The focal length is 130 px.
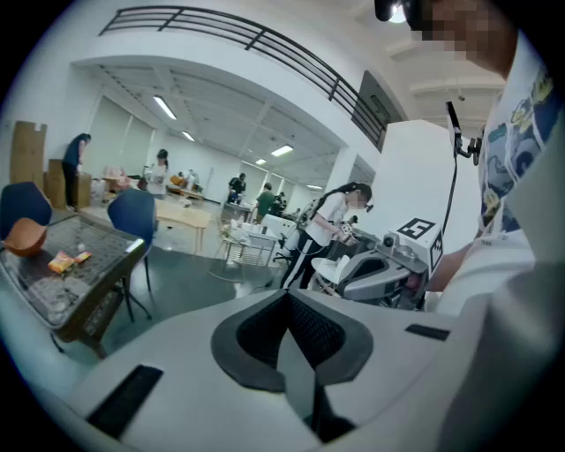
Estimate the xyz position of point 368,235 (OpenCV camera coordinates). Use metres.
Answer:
(1.194, 0.146, 1.709)

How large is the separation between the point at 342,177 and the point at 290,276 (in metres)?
1.807

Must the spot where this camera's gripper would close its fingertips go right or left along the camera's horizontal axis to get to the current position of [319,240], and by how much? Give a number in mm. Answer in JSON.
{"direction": "right", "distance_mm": 326}

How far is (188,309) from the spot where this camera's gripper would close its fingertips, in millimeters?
1311

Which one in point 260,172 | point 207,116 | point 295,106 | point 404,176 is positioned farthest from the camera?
point 260,172

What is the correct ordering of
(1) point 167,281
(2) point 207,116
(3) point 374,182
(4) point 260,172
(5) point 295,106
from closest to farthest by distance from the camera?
(1) point 167,281
(5) point 295,106
(3) point 374,182
(2) point 207,116
(4) point 260,172

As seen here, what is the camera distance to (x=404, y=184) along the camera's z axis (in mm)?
1877

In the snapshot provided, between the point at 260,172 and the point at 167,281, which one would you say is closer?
the point at 167,281

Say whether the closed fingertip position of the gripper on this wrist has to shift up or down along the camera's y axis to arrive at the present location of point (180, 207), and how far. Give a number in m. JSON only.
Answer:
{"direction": "up", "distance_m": 0.311}

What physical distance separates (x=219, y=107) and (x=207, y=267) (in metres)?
3.110

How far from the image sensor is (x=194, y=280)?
1232 mm

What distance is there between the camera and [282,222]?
5208mm

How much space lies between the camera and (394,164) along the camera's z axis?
205.2 centimetres

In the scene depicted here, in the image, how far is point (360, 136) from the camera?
193.5 cm

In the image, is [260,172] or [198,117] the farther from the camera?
[260,172]

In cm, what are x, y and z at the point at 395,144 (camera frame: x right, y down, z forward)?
(227.7, -166.5, 202.4)

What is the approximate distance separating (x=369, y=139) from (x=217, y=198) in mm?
6062

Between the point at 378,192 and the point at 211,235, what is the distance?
369.7cm

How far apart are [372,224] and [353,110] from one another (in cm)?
224.0

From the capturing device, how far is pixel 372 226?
2.304m

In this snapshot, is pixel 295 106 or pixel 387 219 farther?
pixel 387 219

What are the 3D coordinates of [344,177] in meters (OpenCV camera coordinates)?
(1.037, -0.827, 2.108)

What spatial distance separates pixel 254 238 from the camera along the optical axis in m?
1.865

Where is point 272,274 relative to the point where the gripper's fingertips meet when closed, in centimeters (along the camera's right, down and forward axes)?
(-19.4, 70.8, 187.8)

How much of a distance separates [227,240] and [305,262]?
2.796 feet

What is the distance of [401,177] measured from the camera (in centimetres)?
193.4

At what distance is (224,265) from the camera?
1.731m
